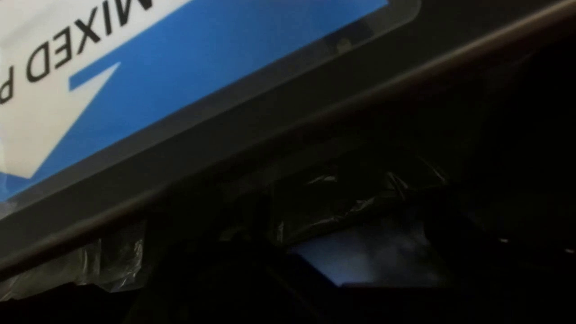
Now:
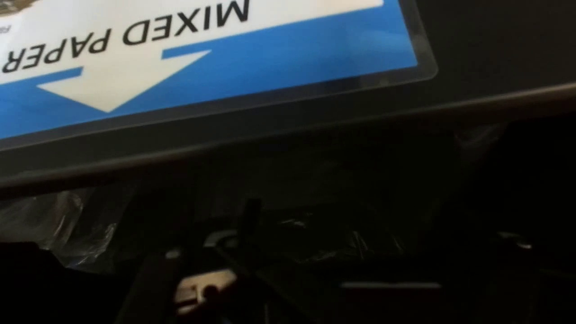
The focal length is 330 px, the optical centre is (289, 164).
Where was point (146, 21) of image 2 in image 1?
[45, 44]
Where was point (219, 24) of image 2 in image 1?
[122, 21]
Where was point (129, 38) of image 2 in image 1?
[33, 73]
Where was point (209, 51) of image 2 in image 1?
[118, 64]
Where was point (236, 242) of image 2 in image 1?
on the gripper
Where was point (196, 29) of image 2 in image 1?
[98, 38]
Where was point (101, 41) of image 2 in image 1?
[7, 85]
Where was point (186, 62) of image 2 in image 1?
[97, 87]
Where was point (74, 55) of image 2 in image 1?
out of view
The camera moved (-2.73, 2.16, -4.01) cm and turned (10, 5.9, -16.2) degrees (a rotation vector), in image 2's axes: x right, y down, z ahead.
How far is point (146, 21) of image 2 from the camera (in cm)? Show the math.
In image 1: (45, 44)
Lens distortion: small
With the camera's turn undone = (45, 44) rotated by (-10, -5.9, 16.2) degrees = (44, 31)
Parallax in x = 44 - 146 = -102 px
Pixels from centre = 44 - 289 = -245 px
Depth = (focal length × move right - pixels from centre × move ahead) / parallax = (330 × (-2.73) - (-245) × (-4.01)) / (-102) = (-900.9 - 982.45) / (-102) = -1883.35 / (-102) = 18.5 cm
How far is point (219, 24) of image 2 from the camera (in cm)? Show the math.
In image 1: (122, 21)
Lens distortion: small
With the camera's turn undone = (122, 21) rotated by (-10, -5.9, 16.2) degrees = (130, 35)
Parallax in x = 130 - 219 = -89 px
Pixels from centre = 130 - 289 = -159 px
Depth = (focal length × move right - pixels from centre × move ahead) / parallax = (330 × (-2.73) - (-159) × (-4.01)) / (-89) = (-900.9 - 637.59) / (-89) = -1538.49 / (-89) = 17.3 cm
